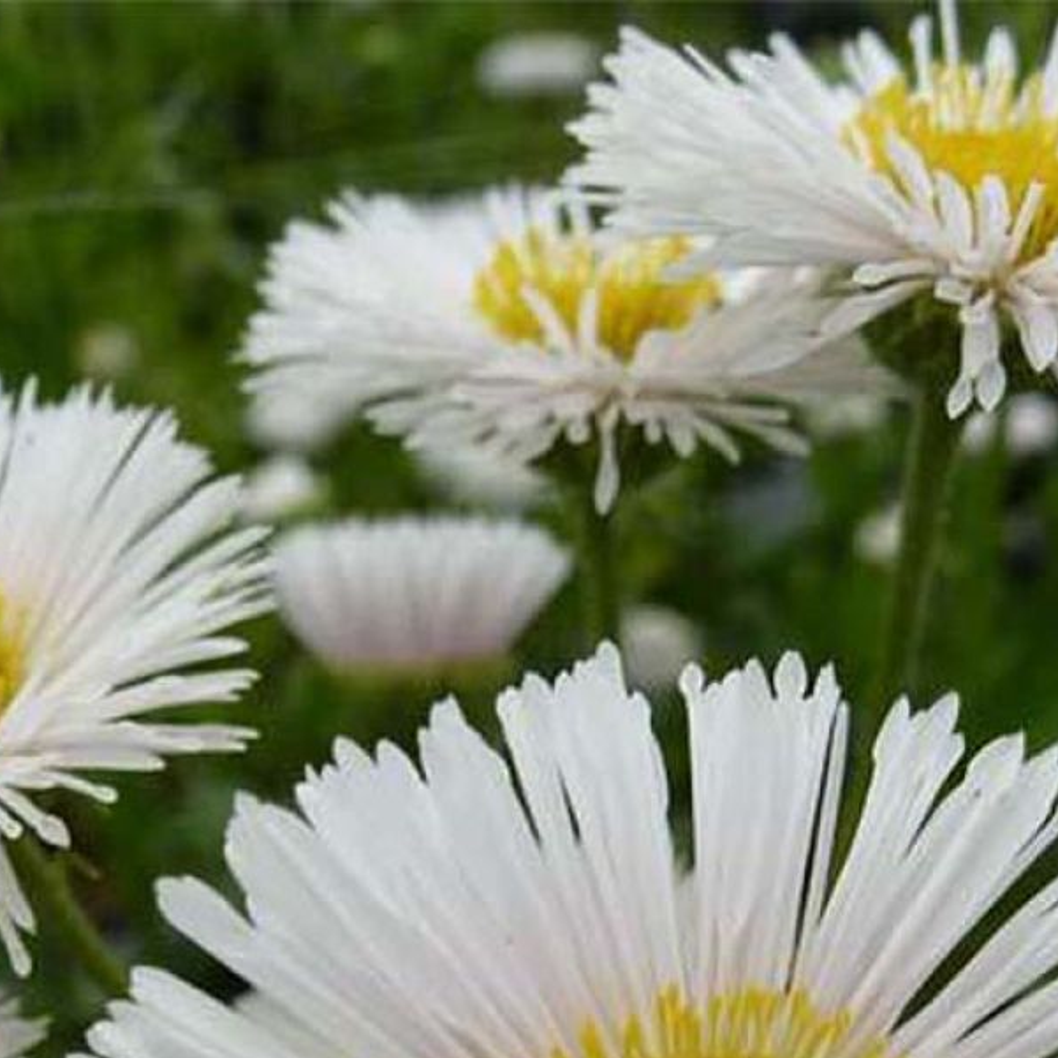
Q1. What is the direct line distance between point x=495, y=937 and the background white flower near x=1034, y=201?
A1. 3.6 cm

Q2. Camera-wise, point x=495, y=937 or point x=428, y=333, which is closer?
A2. point x=495, y=937

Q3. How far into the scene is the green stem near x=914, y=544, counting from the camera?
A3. 14.6 cm

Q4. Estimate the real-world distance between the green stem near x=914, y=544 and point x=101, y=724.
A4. 3.7 cm

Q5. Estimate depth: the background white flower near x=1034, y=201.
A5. 13.2 cm

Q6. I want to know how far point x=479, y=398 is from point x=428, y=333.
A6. 0.5 cm

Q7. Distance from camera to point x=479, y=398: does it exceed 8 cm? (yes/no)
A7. yes

